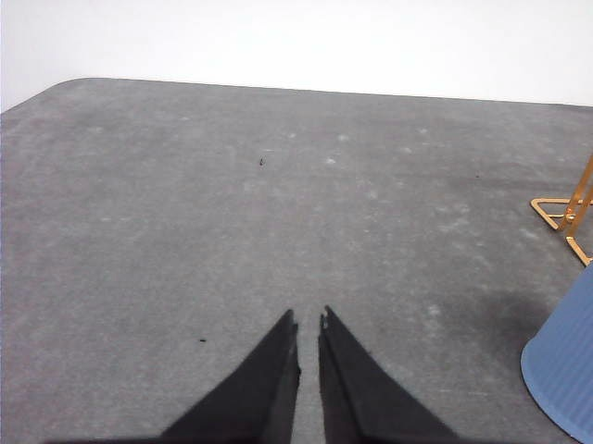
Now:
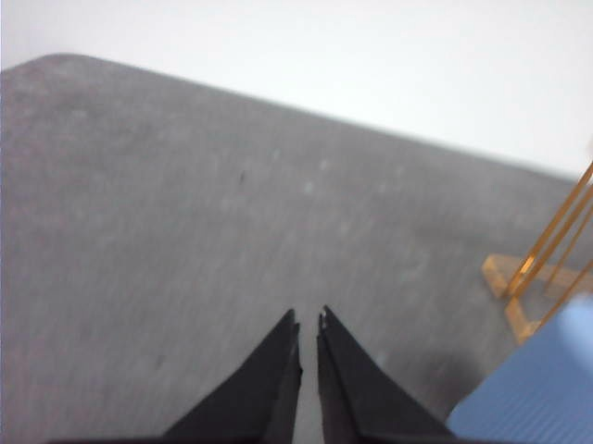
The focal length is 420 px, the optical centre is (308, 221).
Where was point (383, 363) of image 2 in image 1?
[435, 318]
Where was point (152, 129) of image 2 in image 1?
[167, 133]
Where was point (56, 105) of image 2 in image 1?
[73, 126]
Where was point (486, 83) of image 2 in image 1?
[500, 25]
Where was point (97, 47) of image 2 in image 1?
[104, 68]
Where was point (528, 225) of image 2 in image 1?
[572, 161]
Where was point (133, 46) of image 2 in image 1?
[138, 60]
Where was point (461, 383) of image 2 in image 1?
[526, 325]
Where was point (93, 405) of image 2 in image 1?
[139, 392]
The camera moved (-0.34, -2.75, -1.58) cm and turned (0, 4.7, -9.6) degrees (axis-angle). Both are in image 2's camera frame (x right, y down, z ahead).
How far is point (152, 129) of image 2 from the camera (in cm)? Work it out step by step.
Match in image 1: (167, 133)
Lens distortion: small
Without the rotation = (167, 133) rotated by (0, -4.7, 9.6) degrees = (145, 104)
Shift in y = 104 - 129 = -25 px
Pixels from centre = 104 - 221 = -117 px
Depth = (focal length · move down - pixels from centre · move ahead) / shift = (420 · (-2.75) - (-117) · (-1.58)) / (-25) = (-1155 - 184.86) / (-25) = -1339.86 / (-25) = 53.6 cm
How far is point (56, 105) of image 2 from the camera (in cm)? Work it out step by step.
Match in image 1: (73, 126)
Lens distortion: small
Without the rotation = (73, 126) rotated by (0, -4.7, 9.6) degrees = (46, 79)
Shift in y = 79 - 105 = -26 px
Pixels from centre = 79 - 221 = -142 px
Depth = (focal length · move down - pixels from centre · move ahead) / shift = (420 · (-2.75) - (-142) · (-1.58)) / (-26) = (-1155 - 224.36) / (-26) = -1379.36 / (-26) = 53.1 cm
